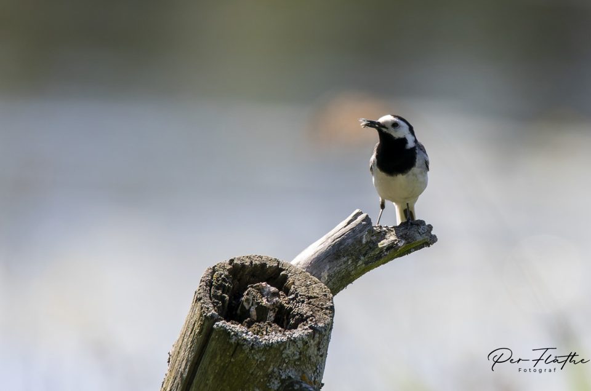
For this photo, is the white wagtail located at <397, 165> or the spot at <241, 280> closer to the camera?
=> the spot at <241, 280>
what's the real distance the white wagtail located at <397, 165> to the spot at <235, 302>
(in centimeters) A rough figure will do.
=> around 32 centimeters
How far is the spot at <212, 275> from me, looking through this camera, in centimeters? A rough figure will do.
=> around 51 centimeters
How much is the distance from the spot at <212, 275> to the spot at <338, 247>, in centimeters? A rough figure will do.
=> around 10 centimeters
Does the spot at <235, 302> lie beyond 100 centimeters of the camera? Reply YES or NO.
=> NO
